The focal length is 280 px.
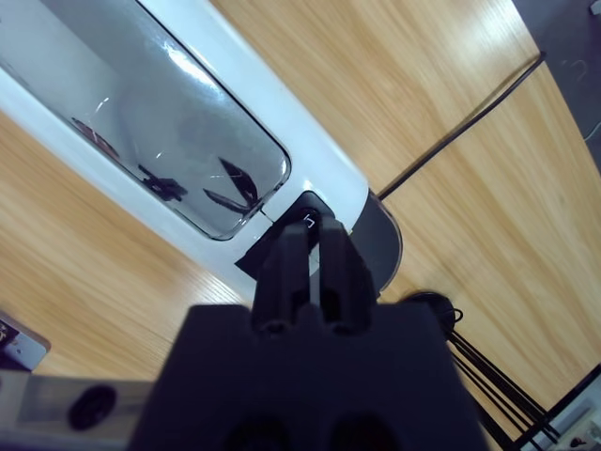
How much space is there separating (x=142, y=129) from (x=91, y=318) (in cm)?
33.3

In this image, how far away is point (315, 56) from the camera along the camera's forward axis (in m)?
0.305

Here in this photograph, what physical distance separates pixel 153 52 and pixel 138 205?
6.0 cm

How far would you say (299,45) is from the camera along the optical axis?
0.299 meters

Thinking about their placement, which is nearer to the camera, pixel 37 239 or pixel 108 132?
pixel 108 132

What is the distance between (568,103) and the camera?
1.187m

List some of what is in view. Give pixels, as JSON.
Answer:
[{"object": "black button", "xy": [308, 218]}]

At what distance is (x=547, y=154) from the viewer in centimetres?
38.6

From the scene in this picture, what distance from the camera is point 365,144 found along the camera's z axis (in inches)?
13.38

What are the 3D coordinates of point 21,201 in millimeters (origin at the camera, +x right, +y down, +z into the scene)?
(-308, -40, 290)

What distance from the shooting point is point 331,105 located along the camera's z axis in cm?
32.1

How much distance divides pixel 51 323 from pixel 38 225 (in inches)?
4.83

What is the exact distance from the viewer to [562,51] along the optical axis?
1.114m

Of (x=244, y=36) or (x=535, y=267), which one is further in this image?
(x=535, y=267)

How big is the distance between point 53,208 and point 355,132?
1.140 feet

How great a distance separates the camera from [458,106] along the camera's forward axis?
346 millimetres

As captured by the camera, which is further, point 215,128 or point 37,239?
point 37,239

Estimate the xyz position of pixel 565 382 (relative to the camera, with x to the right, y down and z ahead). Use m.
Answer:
(0.505, 0.283, 0.529)
